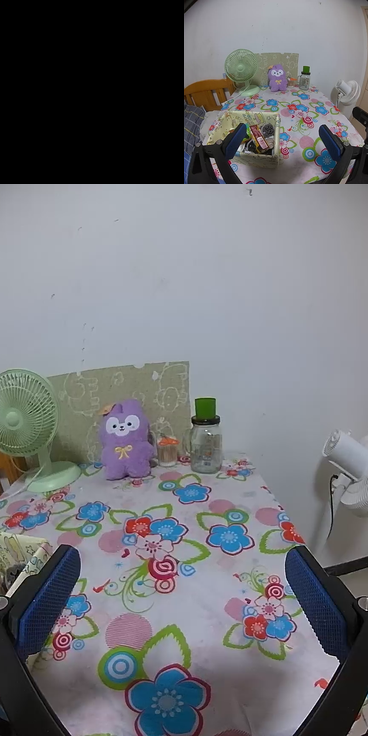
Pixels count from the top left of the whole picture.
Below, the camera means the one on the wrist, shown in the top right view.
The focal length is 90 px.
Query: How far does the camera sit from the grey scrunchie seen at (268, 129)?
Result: about 9.2 inches
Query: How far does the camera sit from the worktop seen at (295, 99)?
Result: about 21.2 inches
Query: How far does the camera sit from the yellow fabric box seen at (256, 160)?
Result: about 5.7 inches
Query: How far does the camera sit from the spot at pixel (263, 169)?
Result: about 6.8 inches
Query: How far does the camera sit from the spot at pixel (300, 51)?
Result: about 26.2 inches
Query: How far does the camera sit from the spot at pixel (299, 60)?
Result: about 27.7 inches
